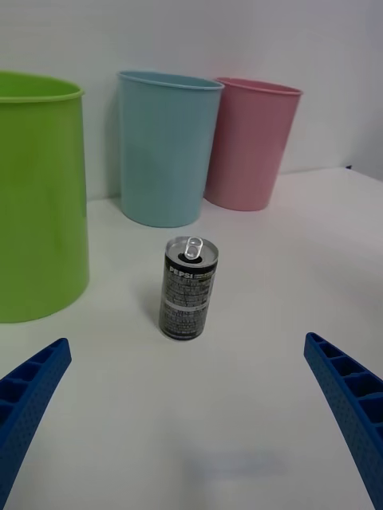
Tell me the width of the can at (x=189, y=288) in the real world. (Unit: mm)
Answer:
50 millimetres
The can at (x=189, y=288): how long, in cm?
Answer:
11.2 centimetres
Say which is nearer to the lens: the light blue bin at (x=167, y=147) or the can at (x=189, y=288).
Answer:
the can
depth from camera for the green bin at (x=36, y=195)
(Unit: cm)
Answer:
26.8 centimetres
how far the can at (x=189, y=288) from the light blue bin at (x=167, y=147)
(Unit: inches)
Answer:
10.0 inches
